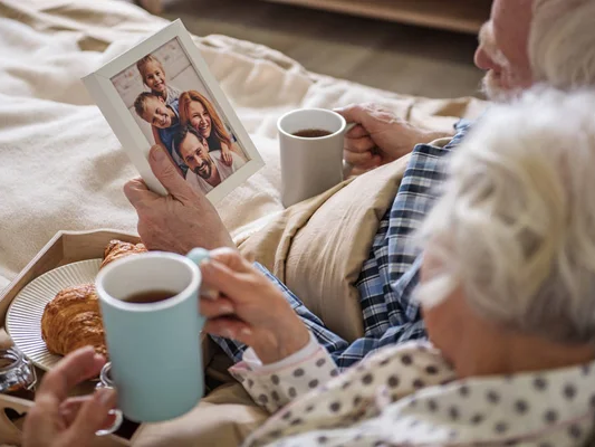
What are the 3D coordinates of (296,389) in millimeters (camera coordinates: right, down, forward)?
(-1, 195, 883)

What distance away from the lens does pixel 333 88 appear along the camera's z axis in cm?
189

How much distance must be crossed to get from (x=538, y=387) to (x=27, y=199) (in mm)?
1067

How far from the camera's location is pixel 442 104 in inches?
74.0

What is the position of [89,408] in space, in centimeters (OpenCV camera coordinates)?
(-21, 19, 76)

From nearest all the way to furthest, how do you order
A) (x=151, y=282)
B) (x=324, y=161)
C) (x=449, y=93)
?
(x=151, y=282)
(x=324, y=161)
(x=449, y=93)

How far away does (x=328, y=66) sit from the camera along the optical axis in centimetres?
255

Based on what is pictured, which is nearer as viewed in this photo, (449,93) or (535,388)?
(535,388)

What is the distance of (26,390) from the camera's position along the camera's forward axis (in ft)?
3.26

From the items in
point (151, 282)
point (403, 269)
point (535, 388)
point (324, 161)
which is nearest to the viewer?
point (535, 388)

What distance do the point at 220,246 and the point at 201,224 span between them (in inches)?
1.7

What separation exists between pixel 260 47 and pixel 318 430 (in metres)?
1.48

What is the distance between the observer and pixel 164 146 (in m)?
1.12

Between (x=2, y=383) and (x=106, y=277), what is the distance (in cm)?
34

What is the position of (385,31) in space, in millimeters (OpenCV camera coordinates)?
(334, -725, 2843)

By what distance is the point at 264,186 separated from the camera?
1.50 m

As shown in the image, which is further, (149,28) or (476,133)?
(149,28)

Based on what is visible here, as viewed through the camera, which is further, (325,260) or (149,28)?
(149,28)

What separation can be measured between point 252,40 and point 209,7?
366 millimetres

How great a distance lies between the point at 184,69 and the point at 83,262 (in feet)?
1.12

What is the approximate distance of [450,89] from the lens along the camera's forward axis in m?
2.47

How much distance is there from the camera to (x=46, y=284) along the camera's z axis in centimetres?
114

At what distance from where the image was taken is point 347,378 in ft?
2.53
